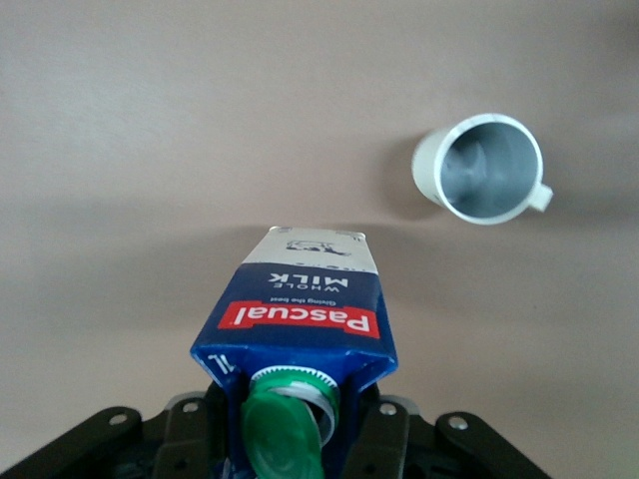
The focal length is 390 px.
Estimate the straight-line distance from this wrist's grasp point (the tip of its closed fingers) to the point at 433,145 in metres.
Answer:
0.235

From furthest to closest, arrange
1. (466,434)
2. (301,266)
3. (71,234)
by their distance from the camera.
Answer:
(71,234) > (301,266) > (466,434)

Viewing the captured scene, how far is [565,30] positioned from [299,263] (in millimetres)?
351

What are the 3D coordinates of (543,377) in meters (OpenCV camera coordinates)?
(0.256, 0.155, 0.445)

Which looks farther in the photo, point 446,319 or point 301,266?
point 446,319

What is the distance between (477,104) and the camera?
374 millimetres

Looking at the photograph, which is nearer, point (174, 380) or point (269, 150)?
point (269, 150)

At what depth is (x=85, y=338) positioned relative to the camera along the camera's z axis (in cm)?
43.4

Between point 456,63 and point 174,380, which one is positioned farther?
point 174,380

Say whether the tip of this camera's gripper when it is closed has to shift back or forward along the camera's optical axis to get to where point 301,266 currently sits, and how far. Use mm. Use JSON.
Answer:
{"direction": "forward", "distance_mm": 43}

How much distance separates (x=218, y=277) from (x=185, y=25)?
248mm

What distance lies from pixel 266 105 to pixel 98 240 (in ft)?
0.746

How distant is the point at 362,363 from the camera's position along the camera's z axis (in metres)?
0.133

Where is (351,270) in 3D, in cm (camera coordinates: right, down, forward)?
(1.6, 1.5, 20.8)

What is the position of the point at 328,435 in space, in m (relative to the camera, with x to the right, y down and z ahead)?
(0.002, 0.064, 0.127)

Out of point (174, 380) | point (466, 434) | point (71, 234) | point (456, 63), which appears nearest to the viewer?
point (466, 434)

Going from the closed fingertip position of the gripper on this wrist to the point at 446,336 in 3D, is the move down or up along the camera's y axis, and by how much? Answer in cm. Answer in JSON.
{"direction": "down", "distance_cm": 4.2}

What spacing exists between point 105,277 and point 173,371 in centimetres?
13.0

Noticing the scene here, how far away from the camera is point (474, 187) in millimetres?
386

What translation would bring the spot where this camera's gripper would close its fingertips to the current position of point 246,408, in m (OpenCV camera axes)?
(-0.015, -0.008, -0.038)

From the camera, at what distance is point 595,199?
1.298 feet

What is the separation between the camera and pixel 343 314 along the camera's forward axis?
0.155 meters

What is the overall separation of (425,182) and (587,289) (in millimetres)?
240

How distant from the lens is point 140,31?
35.9 cm

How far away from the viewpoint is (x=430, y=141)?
34.0 centimetres

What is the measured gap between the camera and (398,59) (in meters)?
0.365

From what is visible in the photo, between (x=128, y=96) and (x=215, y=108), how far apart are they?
0.085m
